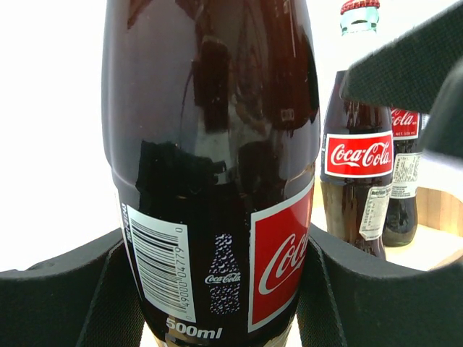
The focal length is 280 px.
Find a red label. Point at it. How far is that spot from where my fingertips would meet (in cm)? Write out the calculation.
Where the fingertips would meet: at (221, 212), depth ≈ 14.9 cm
Red label: at (352, 155), depth ≈ 22.6 cm
Forward = object depth - fingertip depth = 22.6 - 14.9 = 7.7 cm
Right of the fingertips ≈ 10.2 cm
Down from the fingertips ≈ -3.6 cm
Distance = sqrt(forward^2 + right^2 + down^2) = sqrt(7.7^2 + 10.2^2 + (-3.6)^2) = 13.3 cm
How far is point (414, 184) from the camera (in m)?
0.306
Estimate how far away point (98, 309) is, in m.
0.079
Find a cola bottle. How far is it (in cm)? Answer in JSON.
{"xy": [401, 224], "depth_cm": 31.7}
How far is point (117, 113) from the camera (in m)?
0.062
